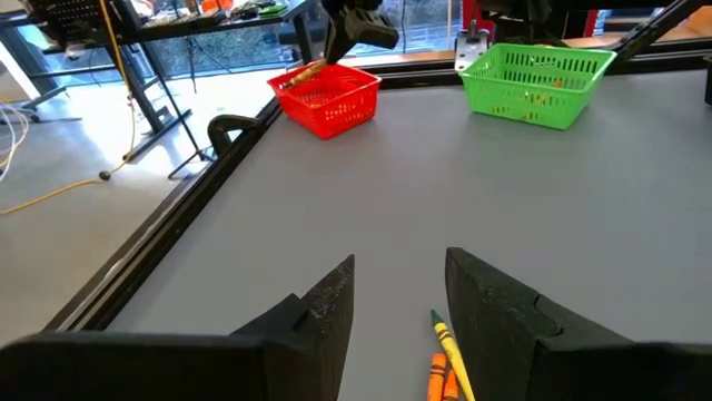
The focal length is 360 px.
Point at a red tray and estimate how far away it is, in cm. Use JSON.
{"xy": [329, 101], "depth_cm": 46.6}
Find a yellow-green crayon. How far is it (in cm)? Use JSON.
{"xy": [443, 334], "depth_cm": 24.6}
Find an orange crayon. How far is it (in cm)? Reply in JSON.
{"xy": [436, 380], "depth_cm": 22.2}
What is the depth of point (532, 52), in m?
0.492
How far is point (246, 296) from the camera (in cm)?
30.6
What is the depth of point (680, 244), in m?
0.277
